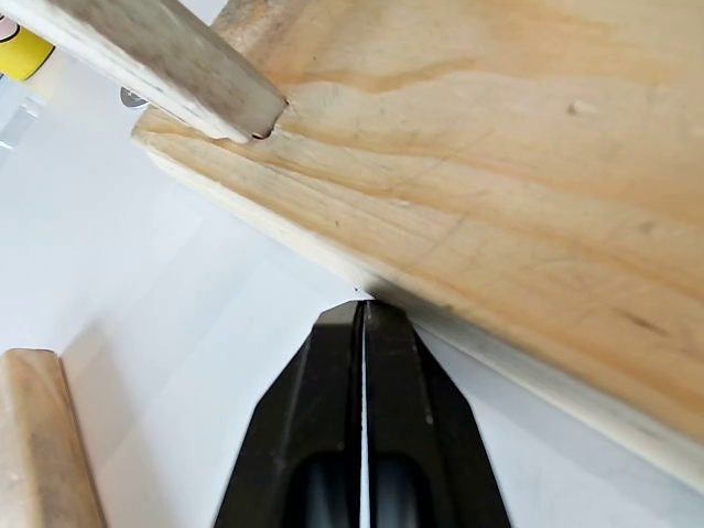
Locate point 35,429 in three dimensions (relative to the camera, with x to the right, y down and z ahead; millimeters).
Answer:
(-125, 66, 129)

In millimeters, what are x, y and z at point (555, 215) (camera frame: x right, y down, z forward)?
(38, -9, 63)

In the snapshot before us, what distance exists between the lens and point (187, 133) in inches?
4.91

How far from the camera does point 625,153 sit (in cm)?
6.3

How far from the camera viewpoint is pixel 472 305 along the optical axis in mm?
64

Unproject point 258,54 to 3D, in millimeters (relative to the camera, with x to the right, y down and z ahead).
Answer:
(-33, -74, 125)

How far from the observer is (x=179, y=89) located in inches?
3.53

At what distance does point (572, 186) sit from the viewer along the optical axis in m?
0.064

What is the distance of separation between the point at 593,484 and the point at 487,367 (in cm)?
3.1

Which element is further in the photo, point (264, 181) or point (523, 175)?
point (264, 181)

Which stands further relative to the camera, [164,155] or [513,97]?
[164,155]

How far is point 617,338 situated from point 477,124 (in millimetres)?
52

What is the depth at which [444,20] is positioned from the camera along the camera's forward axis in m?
0.093

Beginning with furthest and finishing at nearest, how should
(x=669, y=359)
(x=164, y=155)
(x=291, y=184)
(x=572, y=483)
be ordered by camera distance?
(x=164, y=155)
(x=291, y=184)
(x=572, y=483)
(x=669, y=359)

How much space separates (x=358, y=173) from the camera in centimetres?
8.4

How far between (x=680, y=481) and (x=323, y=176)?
0.101 metres

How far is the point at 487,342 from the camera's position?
67 mm

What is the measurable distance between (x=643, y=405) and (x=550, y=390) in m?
0.018

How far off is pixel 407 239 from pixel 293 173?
1.59 inches

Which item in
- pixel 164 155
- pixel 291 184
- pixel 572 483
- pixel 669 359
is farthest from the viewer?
pixel 164 155

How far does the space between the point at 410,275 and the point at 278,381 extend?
1.38 inches

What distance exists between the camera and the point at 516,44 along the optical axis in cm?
8.1
